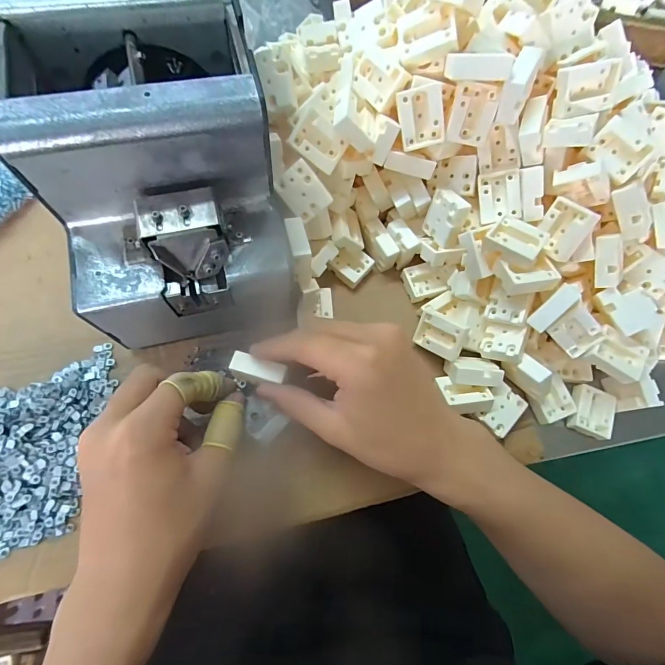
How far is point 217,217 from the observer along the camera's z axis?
0.21m

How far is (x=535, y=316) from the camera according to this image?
26.4cm

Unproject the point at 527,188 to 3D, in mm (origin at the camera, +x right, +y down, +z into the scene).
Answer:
(135, -100, 262)

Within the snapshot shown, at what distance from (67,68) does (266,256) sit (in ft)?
0.52

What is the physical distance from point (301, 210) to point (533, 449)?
0.813 ft

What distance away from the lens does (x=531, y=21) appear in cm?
23.3

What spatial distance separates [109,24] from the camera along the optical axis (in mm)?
206

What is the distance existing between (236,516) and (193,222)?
178 millimetres

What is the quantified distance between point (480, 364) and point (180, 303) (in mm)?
214

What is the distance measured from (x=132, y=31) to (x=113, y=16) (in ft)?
0.04

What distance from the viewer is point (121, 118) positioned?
6.94 inches

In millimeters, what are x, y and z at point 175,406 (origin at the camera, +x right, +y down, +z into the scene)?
(-84, 40, 203)

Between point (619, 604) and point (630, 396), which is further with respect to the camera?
point (630, 396)

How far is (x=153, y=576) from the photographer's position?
0.590 feet

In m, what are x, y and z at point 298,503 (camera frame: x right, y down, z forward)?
(-0.022, 0.112, 0.249)

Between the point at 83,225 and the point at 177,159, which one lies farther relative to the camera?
the point at 83,225

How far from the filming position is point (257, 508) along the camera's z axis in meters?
0.24

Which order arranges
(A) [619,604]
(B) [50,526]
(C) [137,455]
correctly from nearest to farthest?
(C) [137,455] → (A) [619,604] → (B) [50,526]

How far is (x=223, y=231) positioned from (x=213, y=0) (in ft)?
0.41

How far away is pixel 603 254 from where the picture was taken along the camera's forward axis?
0.851ft

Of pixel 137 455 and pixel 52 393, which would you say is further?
pixel 52 393

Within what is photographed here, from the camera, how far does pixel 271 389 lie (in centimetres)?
23.5

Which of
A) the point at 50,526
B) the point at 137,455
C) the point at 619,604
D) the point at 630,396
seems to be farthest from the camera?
the point at 630,396
